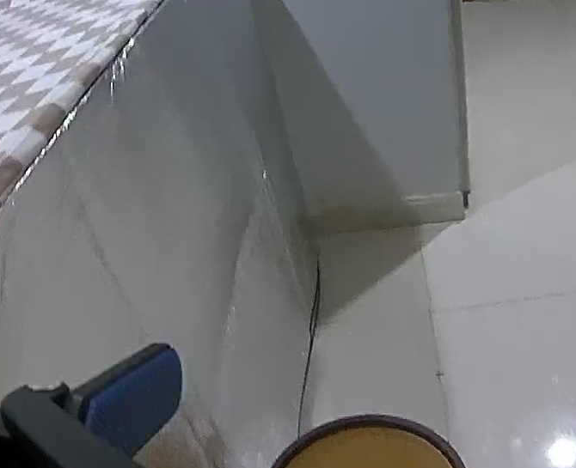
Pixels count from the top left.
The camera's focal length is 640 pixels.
For my depth test, please say which of the surface at column 165, row 263 and the surface at column 388, row 222 is the farther object.
Answer:
the surface at column 388, row 222
What's the distance to the surface at column 109, row 303 from the camera position?
Answer:
50.7 cm
In terms of distance to the camera, which is greater: the surface at column 316, row 254 or the surface at column 69, row 94?
Answer:
the surface at column 316, row 254
What's the camera's distance to the surface at column 487, row 288?
Answer:
130.1 cm
